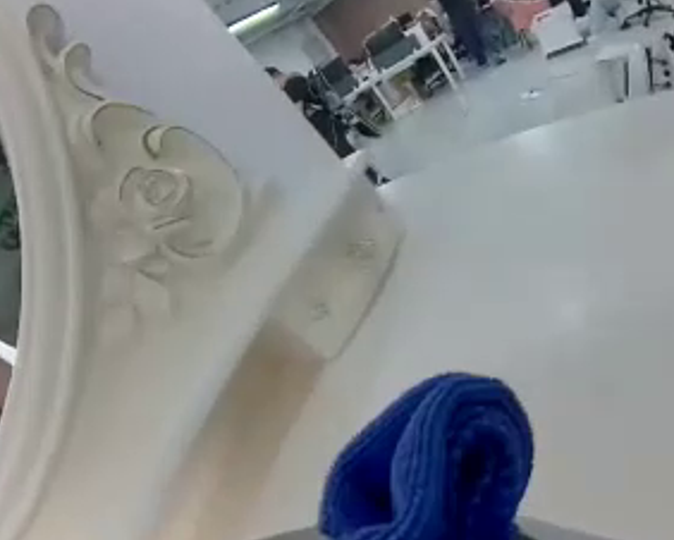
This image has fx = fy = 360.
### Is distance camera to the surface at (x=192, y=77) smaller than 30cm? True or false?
False.

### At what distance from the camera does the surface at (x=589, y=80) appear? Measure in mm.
2610mm or so.

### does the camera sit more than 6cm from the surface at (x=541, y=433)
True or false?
True.

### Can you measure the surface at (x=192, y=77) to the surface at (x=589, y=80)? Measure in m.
About 3.509m, straight-line.

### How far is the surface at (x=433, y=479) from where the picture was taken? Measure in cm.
Estimated at 6.7cm.

